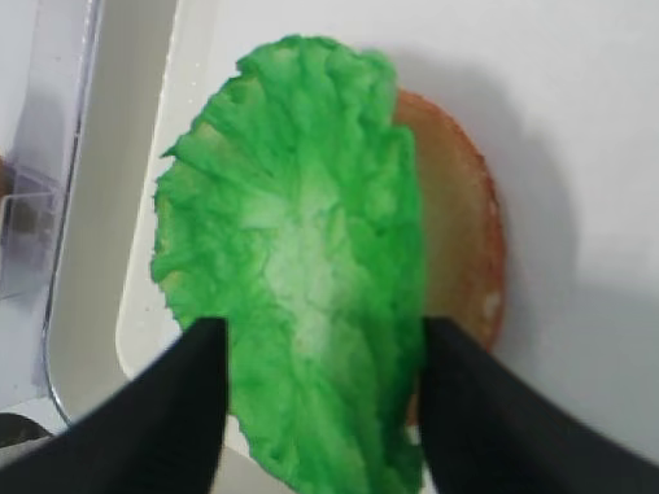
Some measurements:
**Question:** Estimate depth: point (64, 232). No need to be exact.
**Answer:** 212 mm

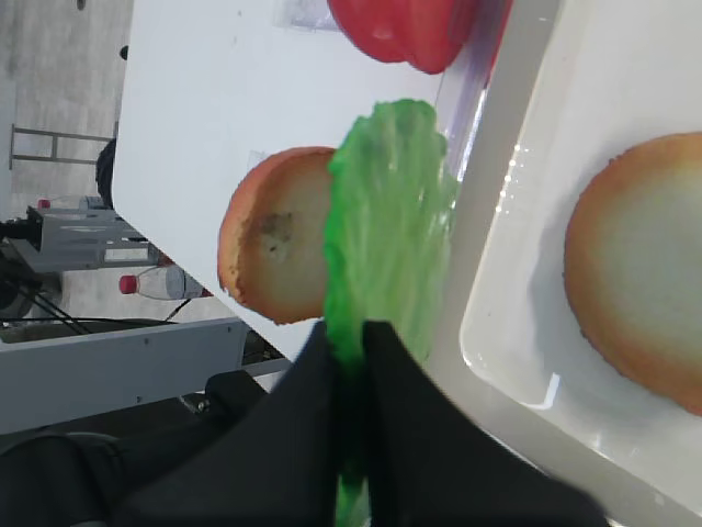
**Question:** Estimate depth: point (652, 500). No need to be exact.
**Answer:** 208 mm

